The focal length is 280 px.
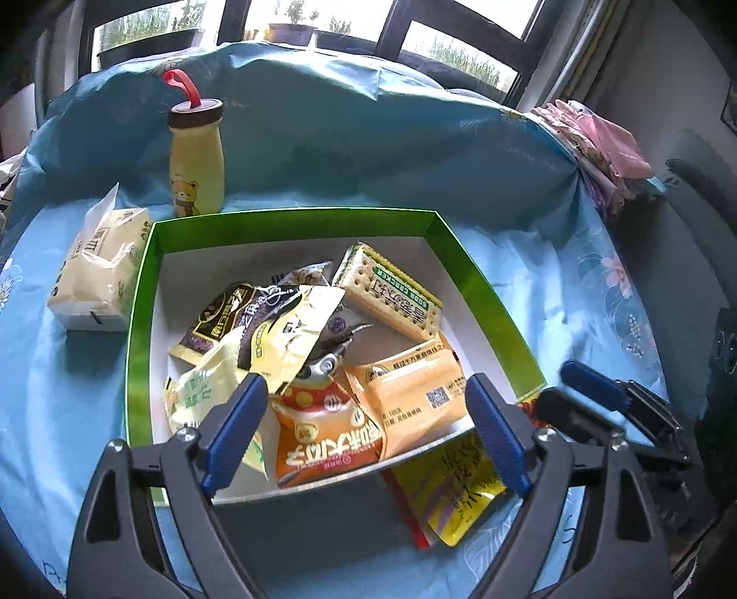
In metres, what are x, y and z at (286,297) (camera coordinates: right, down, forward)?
(-0.060, -0.003, 0.198)

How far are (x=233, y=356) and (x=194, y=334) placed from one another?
0.08m

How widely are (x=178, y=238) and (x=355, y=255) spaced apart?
153 mm

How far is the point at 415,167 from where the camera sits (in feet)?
1.30

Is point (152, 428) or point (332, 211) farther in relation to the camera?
point (332, 211)

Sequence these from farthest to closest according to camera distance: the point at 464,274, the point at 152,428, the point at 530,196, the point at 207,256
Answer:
the point at 530,196, the point at 464,274, the point at 207,256, the point at 152,428

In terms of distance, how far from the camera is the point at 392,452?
16.6 centimetres

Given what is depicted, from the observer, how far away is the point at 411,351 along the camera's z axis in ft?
0.69

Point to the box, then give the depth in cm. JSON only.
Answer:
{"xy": [138, 323], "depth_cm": 13.3}

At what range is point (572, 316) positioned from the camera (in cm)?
36.4

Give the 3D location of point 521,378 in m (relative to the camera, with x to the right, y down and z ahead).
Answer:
(0.122, 0.062, 0.199)

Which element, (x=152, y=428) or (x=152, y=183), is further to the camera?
(x=152, y=183)

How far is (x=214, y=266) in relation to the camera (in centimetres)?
22.6

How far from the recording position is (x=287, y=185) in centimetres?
35.4

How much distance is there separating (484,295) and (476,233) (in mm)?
209

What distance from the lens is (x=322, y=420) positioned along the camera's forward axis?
0.507 ft

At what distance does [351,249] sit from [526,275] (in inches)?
10.72

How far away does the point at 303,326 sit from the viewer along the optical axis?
175 millimetres
